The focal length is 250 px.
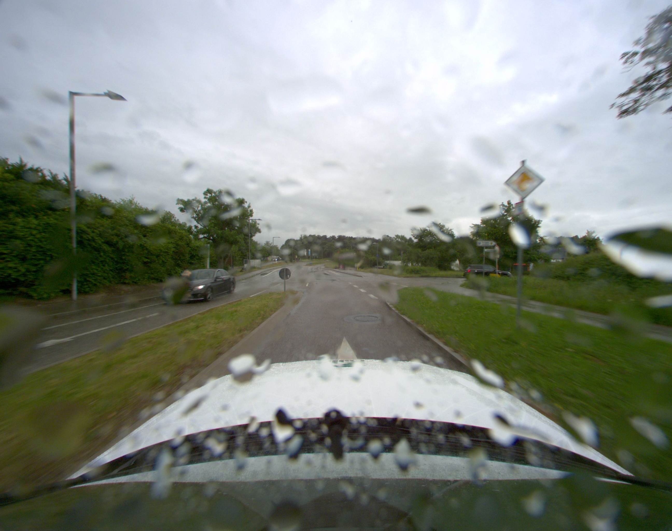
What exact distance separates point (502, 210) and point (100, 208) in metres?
39.9

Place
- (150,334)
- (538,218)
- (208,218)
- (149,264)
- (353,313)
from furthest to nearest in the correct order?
(208,218) > (538,218) > (149,264) > (353,313) > (150,334)

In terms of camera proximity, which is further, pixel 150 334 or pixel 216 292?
pixel 216 292

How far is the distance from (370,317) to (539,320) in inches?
152

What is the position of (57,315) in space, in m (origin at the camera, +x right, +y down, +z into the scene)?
(-8.93, 1.59, 7.92)

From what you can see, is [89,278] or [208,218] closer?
[89,278]

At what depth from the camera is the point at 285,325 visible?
21.4 feet

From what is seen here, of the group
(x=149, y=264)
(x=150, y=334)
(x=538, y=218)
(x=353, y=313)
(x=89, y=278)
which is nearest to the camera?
(x=150, y=334)

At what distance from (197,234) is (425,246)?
33.8m

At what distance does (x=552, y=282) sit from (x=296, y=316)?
36.3ft

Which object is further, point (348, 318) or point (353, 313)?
point (353, 313)

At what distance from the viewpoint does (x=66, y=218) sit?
10.4m

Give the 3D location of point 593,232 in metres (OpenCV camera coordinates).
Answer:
(34.74, -4.31, 34.59)

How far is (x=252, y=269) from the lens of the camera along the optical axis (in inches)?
1867

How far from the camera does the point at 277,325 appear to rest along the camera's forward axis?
6.50 metres

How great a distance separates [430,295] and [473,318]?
4345mm

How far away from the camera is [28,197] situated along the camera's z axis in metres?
9.20

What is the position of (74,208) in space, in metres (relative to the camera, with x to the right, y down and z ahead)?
(-10.60, -2.20, 10.00)

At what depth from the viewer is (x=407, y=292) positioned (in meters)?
11.6

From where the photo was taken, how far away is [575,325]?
15.1 ft

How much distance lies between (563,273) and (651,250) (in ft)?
8.96

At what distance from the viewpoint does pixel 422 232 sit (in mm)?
39599

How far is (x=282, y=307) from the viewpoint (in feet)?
27.6
